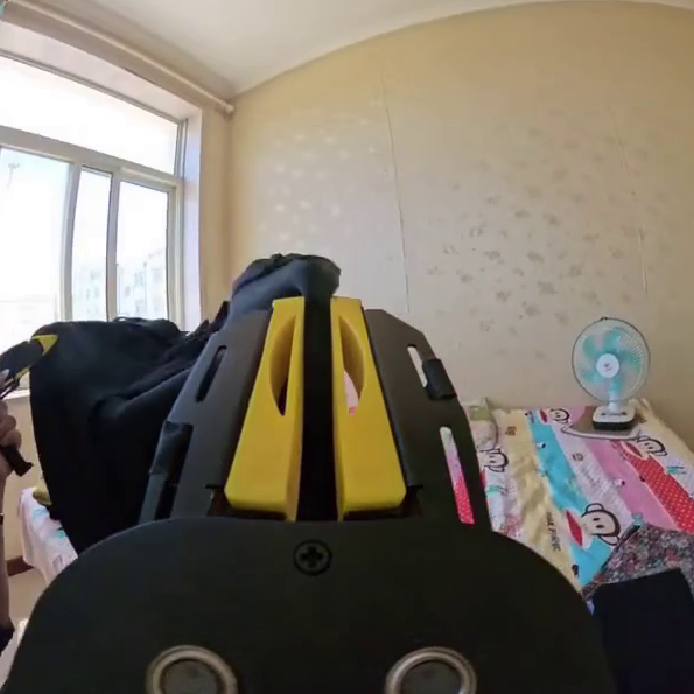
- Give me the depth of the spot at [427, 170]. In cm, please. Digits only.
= 163.0
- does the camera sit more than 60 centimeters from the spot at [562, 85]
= Yes.
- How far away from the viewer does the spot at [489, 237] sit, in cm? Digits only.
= 154.5
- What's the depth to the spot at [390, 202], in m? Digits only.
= 1.756
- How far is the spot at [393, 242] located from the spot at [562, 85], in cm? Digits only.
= 135.0
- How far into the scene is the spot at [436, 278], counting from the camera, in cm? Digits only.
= 169.7
